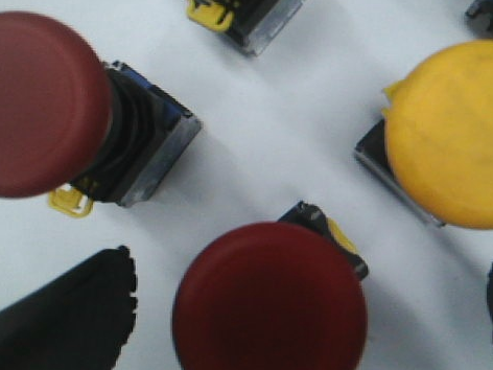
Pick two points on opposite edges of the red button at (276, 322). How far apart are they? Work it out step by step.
True span ≈ 3.8 cm
Endpoints: (172, 322), (366, 322)
Span in the image = 366 - 172 = 194 px
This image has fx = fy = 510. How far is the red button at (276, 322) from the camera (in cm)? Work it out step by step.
Distance from the camera = focal length · true span / span in the image = 510 · 3.8 / 194 = 10.0 cm
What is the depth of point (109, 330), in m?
0.099
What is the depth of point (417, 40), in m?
0.179
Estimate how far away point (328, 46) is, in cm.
17.9
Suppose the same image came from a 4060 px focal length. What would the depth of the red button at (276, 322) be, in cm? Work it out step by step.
Distance from the camera = focal length · true span / span in the image = 4060 · 3.8 / 194 = 79.5 cm
